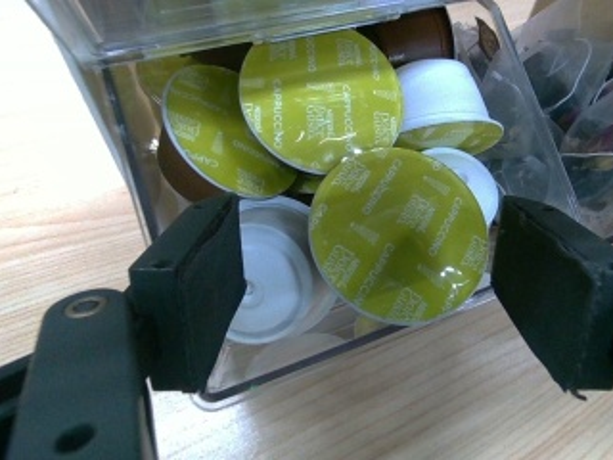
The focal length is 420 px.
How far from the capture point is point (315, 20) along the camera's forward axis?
11.3 cm

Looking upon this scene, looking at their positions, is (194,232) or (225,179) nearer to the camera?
(194,232)

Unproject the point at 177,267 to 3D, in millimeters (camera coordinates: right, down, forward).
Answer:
(-21, 6, 69)

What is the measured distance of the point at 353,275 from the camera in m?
0.112

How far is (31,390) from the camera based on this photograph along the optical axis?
0.051m

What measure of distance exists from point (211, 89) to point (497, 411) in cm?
17.2

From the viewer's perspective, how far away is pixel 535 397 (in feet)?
0.567

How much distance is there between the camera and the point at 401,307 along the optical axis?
0.110m

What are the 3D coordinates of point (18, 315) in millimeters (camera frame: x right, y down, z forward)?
(-133, 40, 204)

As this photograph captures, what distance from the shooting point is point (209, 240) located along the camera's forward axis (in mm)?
80

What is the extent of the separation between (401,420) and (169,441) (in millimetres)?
94

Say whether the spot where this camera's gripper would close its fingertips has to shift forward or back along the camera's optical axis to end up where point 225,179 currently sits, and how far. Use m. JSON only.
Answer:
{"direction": "forward", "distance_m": 0.029}

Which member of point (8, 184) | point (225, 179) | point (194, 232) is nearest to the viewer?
point (194, 232)

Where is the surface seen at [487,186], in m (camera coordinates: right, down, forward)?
(0.068, -0.016, 0.151)

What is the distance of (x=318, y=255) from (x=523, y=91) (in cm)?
11.2

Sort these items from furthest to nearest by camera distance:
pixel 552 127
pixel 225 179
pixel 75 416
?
pixel 552 127 → pixel 225 179 → pixel 75 416

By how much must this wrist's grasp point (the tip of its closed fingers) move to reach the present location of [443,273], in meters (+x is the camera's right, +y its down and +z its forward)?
(0.024, 0.017, 0.007)

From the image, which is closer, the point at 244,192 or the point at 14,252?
the point at 244,192

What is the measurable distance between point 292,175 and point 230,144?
0.024 meters

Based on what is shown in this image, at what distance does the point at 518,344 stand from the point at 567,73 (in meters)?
0.127

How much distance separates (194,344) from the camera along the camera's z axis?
7.2 cm

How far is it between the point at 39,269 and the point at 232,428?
128 mm

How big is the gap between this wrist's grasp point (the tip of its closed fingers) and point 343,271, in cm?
1.7

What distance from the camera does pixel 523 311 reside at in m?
0.085

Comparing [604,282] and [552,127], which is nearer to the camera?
[604,282]

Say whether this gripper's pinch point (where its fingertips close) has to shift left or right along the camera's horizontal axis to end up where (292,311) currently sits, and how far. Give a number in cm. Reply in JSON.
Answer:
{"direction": "left", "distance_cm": 1.8}

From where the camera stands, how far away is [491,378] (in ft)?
0.585
